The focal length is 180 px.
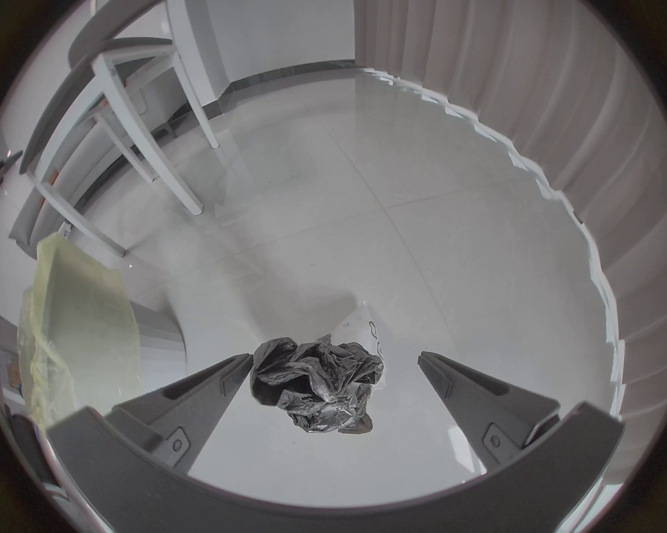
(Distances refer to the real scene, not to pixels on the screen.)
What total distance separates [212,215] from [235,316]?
258mm

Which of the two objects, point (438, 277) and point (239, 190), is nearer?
point (438, 277)

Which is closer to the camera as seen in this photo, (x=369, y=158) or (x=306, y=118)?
(x=369, y=158)

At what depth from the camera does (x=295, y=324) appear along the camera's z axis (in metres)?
0.260

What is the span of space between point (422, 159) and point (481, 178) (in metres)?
0.173

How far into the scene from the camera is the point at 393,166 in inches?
15.46

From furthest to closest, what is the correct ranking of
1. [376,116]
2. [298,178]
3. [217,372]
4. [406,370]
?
[376,116] > [298,178] > [406,370] > [217,372]

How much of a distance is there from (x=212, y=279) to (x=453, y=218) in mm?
486

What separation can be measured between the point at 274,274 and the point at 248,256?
0.226 feet

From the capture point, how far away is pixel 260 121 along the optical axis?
0.585 meters

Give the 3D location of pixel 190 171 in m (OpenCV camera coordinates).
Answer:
(-0.491, -0.332, 0.477)

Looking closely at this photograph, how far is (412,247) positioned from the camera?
0.298 meters

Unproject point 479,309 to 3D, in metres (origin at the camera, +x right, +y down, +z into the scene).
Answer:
(0.243, 0.069, 0.241)

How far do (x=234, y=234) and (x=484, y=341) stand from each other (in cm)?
49.5

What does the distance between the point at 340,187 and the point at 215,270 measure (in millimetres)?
305

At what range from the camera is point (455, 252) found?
287 millimetres

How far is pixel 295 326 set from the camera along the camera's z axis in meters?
0.260

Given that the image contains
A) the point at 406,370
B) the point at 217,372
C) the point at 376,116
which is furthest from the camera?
the point at 376,116

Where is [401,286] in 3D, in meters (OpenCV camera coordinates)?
(0.109, 0.029, 0.272)

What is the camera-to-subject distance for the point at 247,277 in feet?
0.976

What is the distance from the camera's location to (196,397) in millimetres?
47

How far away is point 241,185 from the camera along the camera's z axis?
0.403 metres

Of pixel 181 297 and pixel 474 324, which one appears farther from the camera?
pixel 181 297
